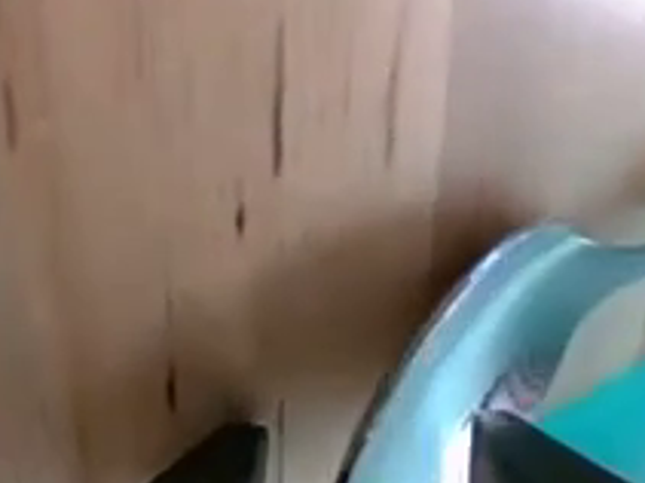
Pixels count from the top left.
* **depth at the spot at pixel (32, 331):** 3.4 inches.
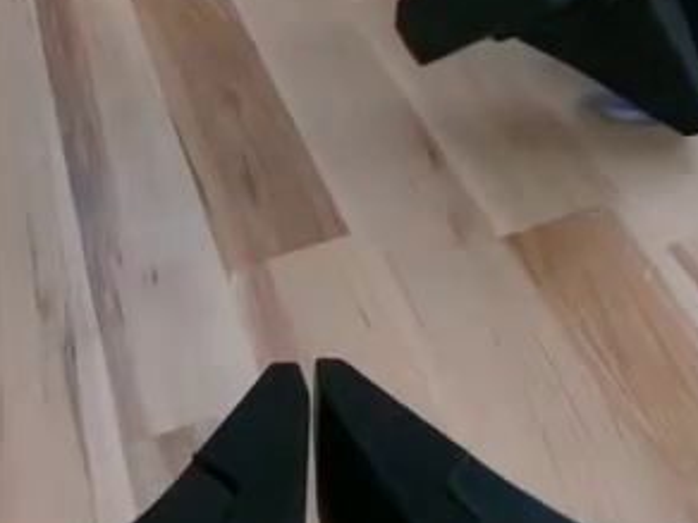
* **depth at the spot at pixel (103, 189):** 11.0 inches.
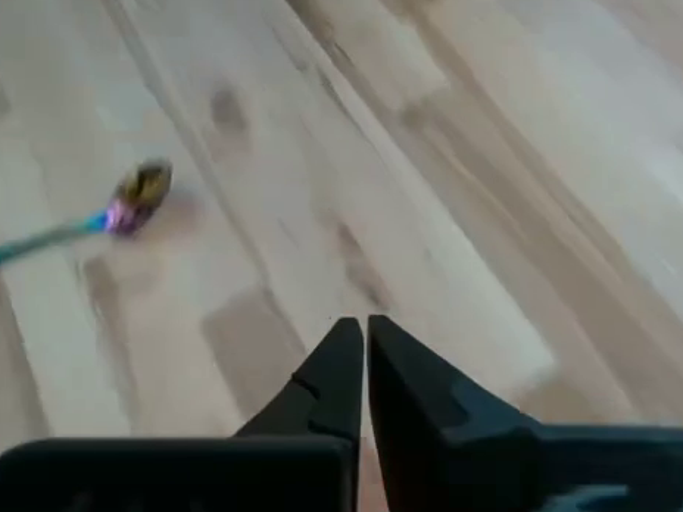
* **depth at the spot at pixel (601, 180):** 9.0 inches.
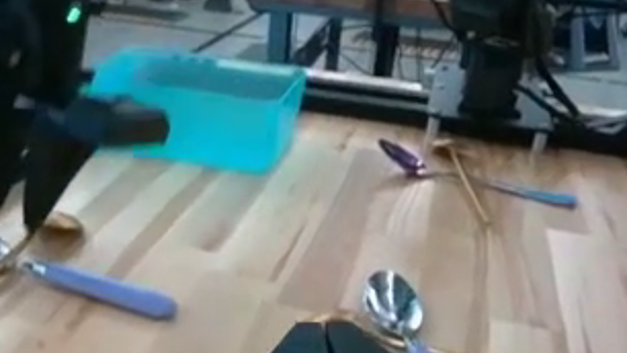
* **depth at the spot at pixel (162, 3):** 203.1 inches.
